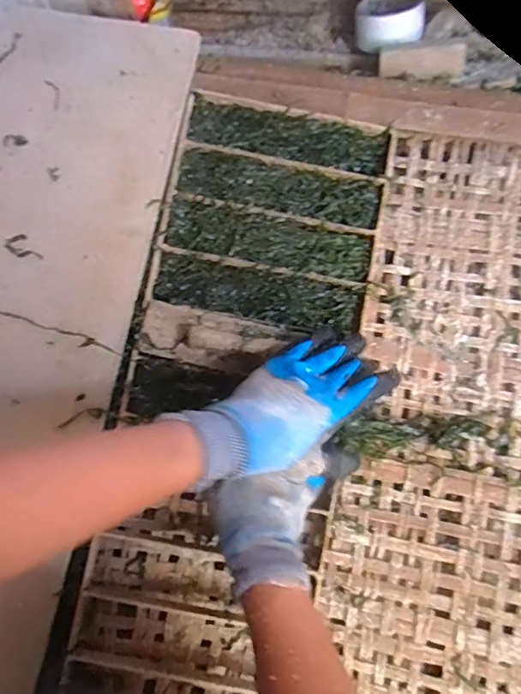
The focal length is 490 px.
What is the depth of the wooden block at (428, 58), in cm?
61.1
